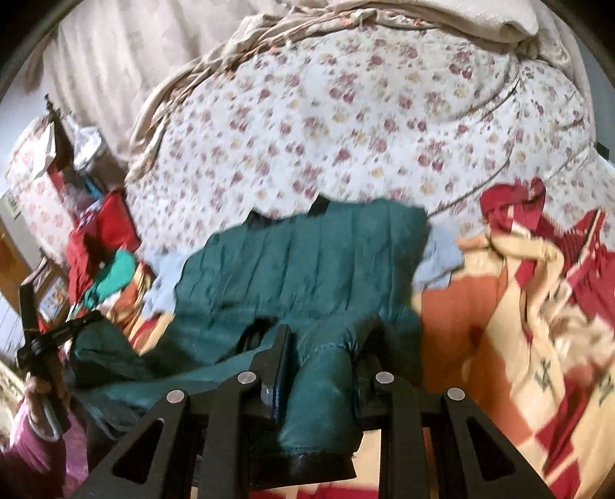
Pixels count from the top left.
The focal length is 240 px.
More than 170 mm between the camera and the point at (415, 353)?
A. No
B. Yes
B.
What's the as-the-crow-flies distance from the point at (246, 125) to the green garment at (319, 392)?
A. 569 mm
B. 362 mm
A.
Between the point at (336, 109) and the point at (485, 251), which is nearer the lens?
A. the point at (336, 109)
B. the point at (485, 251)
B.
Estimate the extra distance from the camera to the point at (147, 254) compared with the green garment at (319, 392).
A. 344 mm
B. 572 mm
B.
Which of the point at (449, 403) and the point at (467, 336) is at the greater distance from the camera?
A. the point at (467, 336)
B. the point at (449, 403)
A.
